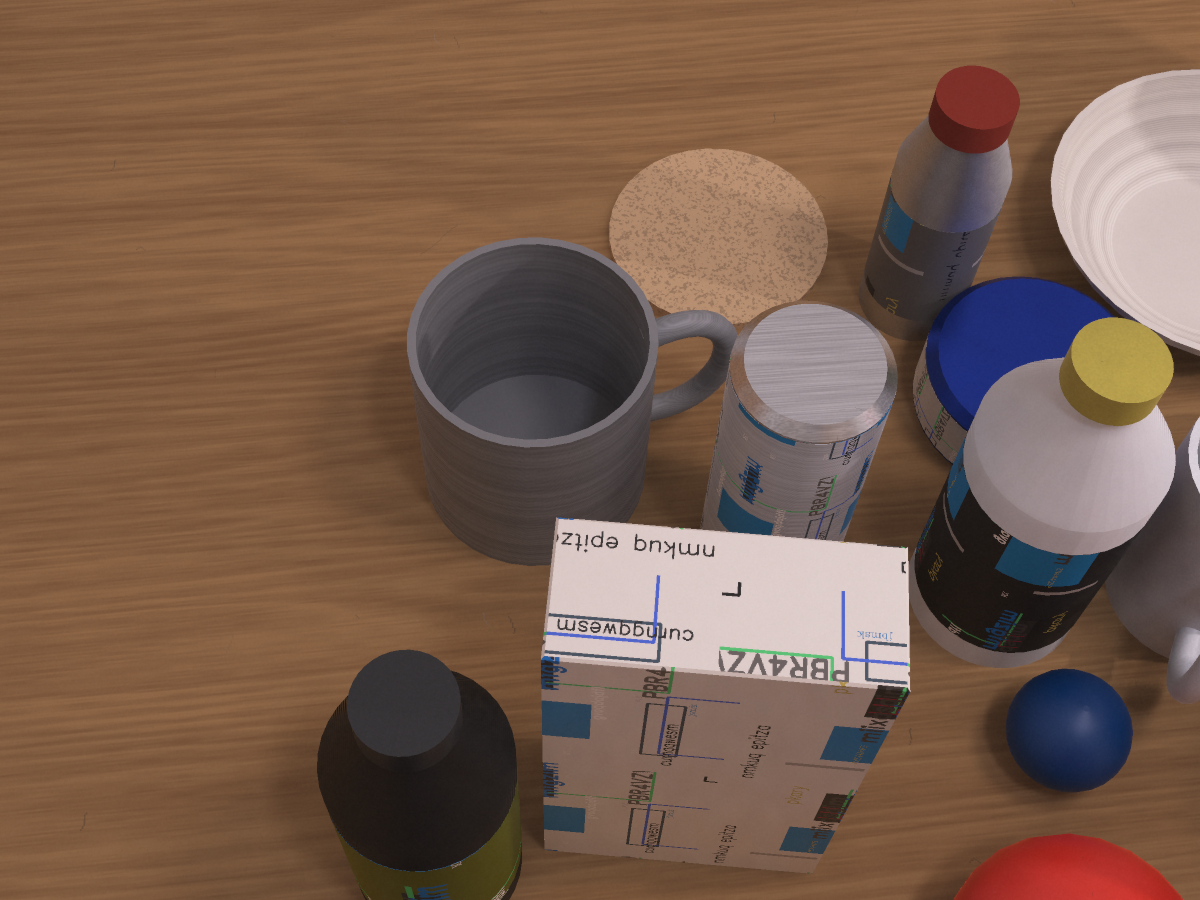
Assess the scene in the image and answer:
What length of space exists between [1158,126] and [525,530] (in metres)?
0.345

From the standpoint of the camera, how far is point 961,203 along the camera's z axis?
58.5cm

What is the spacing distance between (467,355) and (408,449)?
0.047m

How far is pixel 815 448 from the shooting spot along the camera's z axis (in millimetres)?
490

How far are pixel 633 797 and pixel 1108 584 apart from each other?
223 mm

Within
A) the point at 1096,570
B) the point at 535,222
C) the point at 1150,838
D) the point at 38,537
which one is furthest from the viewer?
the point at 535,222

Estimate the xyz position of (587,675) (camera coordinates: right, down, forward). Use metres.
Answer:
(-0.003, 0.058, 0.408)

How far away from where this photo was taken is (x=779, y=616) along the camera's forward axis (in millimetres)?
408

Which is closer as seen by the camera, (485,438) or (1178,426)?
(485,438)

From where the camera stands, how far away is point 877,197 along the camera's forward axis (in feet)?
2.297

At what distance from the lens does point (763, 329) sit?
502 millimetres

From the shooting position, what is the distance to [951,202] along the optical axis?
1.921 ft

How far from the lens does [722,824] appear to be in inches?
20.06

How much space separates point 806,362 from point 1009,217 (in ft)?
0.796

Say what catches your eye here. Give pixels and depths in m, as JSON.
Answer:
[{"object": "box", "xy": [715, 690], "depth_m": 0.409}, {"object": "ball", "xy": [1069, 730], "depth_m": 0.537}]

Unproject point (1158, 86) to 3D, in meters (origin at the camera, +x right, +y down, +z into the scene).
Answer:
(0.244, -0.159, 0.693)

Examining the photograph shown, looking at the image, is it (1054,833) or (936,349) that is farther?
(936,349)

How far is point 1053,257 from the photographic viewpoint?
2.251 feet
